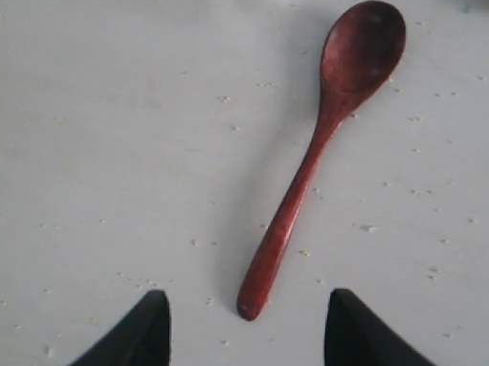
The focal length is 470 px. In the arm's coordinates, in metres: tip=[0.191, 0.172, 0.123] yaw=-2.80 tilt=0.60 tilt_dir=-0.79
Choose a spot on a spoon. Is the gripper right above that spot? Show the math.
Spoon: at (364, 43)
Spot straight below the gripper: (315, 303)
Gap right in the picture ≈ 0.028 m
Gap up in the picture ≈ 0.142 m
Picture right, in the arm's axes = (cos(yaw), sin(yaw)) = (cos(-2.80), sin(-2.80)) = (-0.942, -0.335)
Picture up, in the arm's axes = (-sin(yaw), cos(yaw)) = (0.335, -0.942)
Move = gap right · picture right + gap up · picture up = 0.028 · (-0.942, -0.335) + 0.142 · (0.335, -0.942) = (0.021, -0.143) m
Goal = tip + move = (0.191, 0.172) + (0.021, -0.143) = (0.212, 0.029) m
Distance to move = √(0.021² + (-0.143)²) = 0.145 m
Lined up (within 0.02 m)? 0.145 ≥ 0.02, so no
